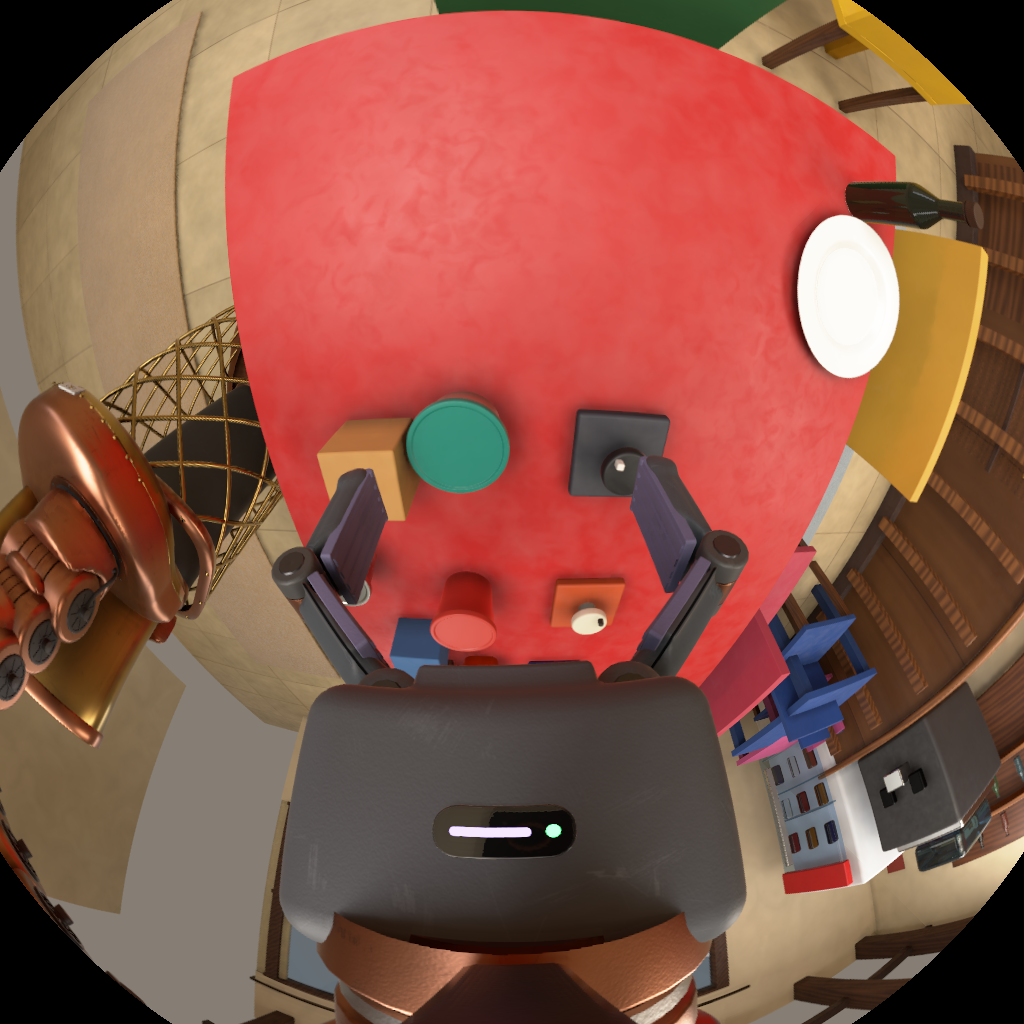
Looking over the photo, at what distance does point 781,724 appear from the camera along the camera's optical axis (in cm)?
133.8

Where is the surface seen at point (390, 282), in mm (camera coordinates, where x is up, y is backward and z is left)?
(230, -309, 122)

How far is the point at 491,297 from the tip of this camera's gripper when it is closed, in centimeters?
27.6

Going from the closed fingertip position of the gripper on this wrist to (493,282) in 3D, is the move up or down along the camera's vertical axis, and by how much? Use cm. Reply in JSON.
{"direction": "up", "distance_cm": 21.5}

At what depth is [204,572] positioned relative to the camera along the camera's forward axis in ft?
1.442

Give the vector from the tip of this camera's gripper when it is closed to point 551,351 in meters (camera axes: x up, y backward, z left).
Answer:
(0.157, -0.222, -0.043)

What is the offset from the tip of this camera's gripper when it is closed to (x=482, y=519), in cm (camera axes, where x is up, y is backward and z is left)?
(-1.9, -35.4, 3.7)

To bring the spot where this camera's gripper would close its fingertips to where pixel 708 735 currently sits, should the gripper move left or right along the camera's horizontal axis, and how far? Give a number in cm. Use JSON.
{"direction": "right", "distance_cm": 3.2}

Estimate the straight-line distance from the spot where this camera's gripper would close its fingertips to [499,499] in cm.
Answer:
33.5

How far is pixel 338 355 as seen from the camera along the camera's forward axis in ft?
1.157

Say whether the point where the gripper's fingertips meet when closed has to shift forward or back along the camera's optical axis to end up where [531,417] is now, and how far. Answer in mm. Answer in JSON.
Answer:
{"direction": "forward", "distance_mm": 267}

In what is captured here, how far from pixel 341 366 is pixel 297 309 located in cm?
8.7

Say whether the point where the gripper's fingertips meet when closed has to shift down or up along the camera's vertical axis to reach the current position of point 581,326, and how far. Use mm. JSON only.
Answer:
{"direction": "up", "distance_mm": 179}

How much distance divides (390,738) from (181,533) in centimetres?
76.7

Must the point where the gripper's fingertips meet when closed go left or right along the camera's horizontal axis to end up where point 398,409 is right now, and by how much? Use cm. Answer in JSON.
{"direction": "left", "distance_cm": 12.6}

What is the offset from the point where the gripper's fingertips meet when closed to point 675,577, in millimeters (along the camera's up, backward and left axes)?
(-29, 32, -52)

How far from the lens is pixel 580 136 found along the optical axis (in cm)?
21.6

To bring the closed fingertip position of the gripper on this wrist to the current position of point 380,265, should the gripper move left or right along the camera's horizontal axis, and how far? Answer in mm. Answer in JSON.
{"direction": "left", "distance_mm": 129}

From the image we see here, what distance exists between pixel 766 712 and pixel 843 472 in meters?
1.746

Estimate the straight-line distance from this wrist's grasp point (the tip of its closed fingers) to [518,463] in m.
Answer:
0.307
